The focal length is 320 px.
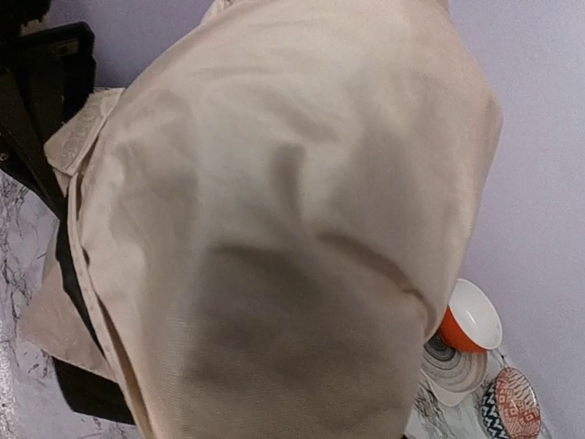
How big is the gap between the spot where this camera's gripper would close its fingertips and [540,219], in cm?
52.5

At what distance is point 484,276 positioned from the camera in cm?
48.7

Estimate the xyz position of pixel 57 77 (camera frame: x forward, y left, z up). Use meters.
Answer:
(0.114, 0.110, 0.068)

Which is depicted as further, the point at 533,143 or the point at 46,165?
the point at 533,143

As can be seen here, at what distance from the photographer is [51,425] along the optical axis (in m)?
0.158

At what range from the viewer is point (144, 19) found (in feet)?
1.663

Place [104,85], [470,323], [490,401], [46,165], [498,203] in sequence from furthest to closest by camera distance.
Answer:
[104,85]
[498,203]
[470,323]
[490,401]
[46,165]

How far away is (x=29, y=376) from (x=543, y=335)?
0.688 meters

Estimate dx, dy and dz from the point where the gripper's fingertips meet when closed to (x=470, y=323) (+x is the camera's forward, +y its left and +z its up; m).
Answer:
(0.293, -0.268, -0.101)

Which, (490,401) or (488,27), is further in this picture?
(488,27)

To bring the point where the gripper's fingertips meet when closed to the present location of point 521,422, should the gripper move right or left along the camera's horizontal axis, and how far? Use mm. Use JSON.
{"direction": "right", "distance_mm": 320}

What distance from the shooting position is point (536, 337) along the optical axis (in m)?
0.398

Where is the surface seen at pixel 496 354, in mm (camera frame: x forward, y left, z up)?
(417, -360, -232)

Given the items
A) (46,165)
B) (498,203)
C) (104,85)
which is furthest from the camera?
(104,85)

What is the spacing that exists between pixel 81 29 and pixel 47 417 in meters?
0.271

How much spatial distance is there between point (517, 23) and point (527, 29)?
23 millimetres

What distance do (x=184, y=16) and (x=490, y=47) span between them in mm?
608

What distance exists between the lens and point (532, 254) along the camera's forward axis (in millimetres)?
415

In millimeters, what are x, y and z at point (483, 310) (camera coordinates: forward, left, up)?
(391, -294, -138)

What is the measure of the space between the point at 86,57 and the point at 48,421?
0.853ft

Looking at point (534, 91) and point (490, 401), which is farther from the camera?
point (534, 91)

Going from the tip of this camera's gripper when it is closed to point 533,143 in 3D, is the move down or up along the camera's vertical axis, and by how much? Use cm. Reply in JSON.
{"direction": "up", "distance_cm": 17.7}

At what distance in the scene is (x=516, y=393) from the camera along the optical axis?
1.033ft

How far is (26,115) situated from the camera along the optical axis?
0.337ft

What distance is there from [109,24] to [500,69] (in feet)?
2.449

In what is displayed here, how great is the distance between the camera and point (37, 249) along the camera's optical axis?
25.6 centimetres

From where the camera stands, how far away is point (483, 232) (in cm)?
49.0
